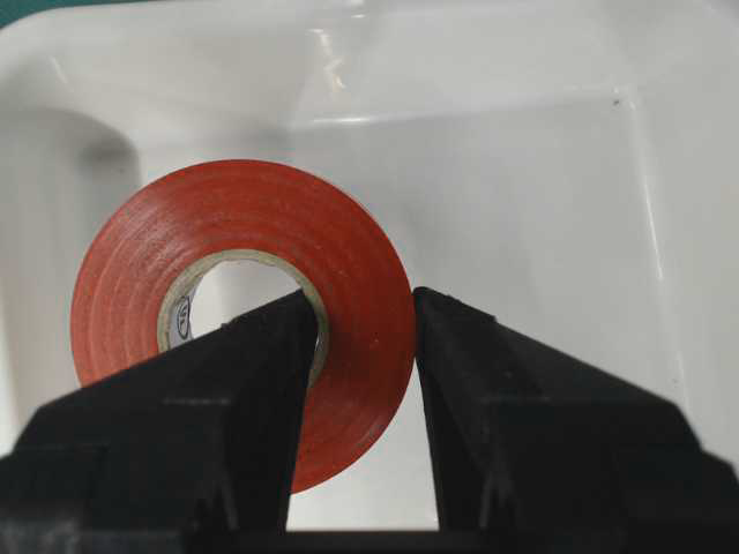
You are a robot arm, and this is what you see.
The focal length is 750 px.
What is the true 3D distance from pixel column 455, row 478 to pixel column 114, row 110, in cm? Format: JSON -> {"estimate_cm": 14}
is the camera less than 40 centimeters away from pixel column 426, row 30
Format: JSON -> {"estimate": true}
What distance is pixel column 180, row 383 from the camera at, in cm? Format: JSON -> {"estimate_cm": 10}
